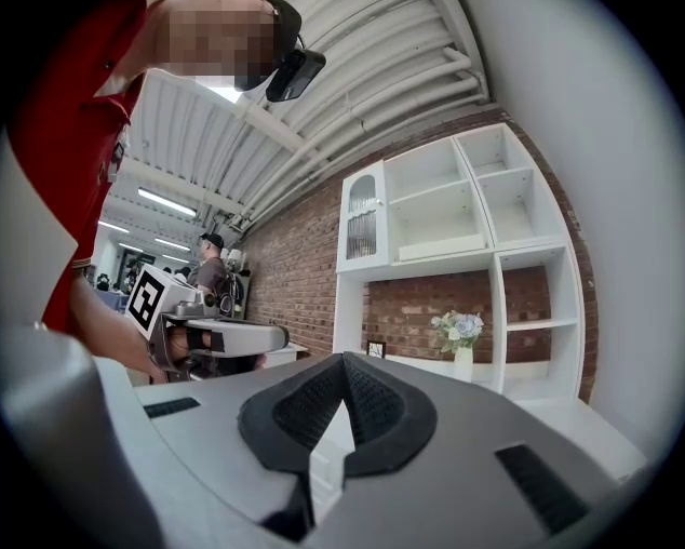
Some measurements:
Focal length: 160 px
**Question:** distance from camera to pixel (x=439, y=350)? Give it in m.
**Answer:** 0.735 m

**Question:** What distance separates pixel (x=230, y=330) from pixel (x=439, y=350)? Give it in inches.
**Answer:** 36.4 in

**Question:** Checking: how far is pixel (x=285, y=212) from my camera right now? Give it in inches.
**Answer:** 90.1 in

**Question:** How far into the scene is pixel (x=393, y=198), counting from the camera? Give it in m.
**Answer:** 0.859 m

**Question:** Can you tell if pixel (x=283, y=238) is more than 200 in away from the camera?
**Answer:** no

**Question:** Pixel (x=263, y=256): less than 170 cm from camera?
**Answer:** no

